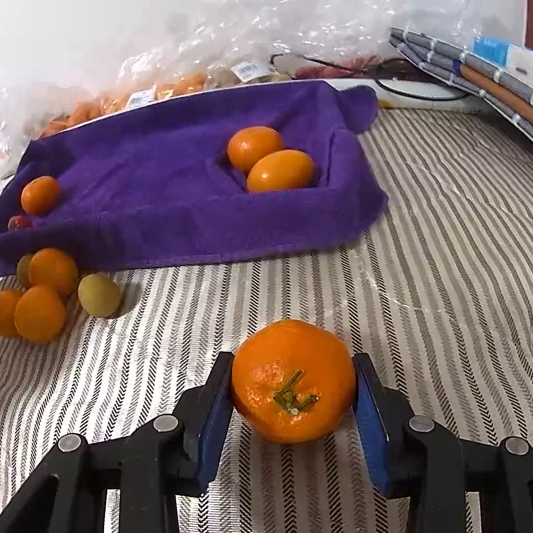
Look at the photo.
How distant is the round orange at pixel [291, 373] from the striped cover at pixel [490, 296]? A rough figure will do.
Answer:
The distance is about 116mm.
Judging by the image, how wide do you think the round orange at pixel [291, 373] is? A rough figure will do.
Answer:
I'd estimate 39mm.
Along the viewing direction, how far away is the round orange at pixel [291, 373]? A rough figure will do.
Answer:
Close to 95mm.
